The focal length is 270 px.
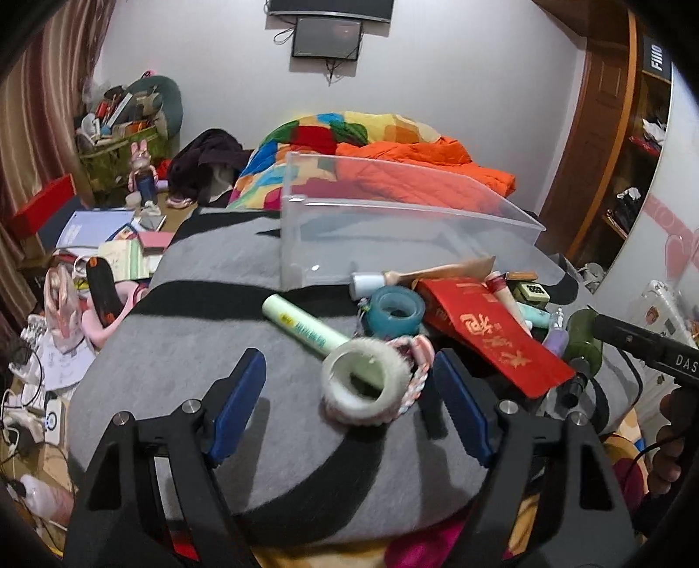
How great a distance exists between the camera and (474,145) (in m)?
1.689

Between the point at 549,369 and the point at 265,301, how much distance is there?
7.31 inches

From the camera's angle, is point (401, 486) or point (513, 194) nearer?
point (401, 486)

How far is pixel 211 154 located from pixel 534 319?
1001 mm

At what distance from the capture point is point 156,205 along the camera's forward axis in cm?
83.8

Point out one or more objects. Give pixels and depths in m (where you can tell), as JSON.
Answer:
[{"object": "pale green tube", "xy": [306, 328], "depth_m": 0.162}, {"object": "grey-and-black blanket", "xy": [184, 350], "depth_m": 0.143}, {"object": "white tape roll", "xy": [363, 385], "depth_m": 0.131}, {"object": "teal tape roll", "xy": [396, 308]}, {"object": "clear plastic bin", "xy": [393, 236]}, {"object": "red envelope", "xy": [494, 337], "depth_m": 0.148}]

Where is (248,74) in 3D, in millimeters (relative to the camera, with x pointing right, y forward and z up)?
(-638, 1217, 1307)

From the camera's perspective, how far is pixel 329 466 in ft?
0.346

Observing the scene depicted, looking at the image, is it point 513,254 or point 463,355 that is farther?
point 513,254

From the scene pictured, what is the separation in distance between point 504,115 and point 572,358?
2148 mm

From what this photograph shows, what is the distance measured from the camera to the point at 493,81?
1320 mm

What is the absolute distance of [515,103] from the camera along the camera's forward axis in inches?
55.98

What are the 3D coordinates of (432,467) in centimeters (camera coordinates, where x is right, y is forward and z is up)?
(4.2, 10.8, -9.4)

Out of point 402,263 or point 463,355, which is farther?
point 402,263

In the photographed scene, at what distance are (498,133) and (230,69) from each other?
1.960 meters

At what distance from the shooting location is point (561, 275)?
29.7cm

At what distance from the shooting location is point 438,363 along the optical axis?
0.102 metres

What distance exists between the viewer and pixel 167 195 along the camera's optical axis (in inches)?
35.56
